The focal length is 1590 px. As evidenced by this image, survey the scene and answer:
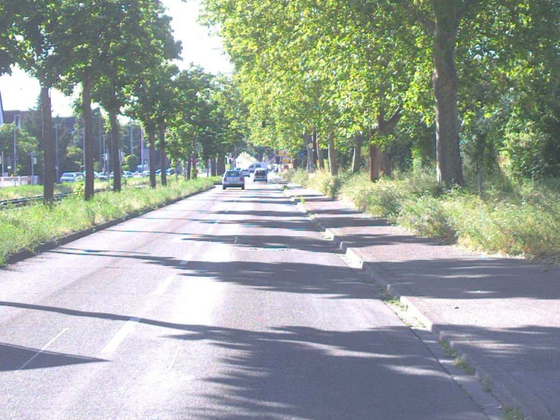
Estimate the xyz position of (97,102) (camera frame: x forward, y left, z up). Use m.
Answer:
(51.11, 5.89, 3.45)

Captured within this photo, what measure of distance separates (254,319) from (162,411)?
5.82 m

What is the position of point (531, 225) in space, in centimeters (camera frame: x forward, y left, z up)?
(2342, -371, -23)

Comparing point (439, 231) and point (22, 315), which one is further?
point (439, 231)

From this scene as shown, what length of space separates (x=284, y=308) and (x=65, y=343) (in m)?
3.66

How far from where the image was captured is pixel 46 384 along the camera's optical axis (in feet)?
36.4

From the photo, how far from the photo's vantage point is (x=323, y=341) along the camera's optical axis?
13660 mm

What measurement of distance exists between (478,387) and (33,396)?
3009 millimetres

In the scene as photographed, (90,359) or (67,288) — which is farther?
(67,288)

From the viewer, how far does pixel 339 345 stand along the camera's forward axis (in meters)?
13.5

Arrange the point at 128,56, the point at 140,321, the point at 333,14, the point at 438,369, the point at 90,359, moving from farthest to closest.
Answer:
the point at 128,56 → the point at 333,14 → the point at 140,321 → the point at 90,359 → the point at 438,369

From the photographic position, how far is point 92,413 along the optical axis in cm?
982

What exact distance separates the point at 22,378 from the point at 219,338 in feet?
9.36

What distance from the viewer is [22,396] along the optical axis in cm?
1054

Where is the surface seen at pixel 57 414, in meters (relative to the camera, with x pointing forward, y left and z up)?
(9.69, 1.35, -1.24)

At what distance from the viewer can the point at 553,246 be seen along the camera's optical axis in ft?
75.2

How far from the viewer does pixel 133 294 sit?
19.0 metres

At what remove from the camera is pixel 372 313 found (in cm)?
1627

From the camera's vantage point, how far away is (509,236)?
2411 cm

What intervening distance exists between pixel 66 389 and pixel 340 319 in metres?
5.28

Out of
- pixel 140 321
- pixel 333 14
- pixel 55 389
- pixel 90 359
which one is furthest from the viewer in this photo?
pixel 333 14

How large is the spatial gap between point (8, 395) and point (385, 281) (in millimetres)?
10764

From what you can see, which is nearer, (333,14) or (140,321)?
(140,321)
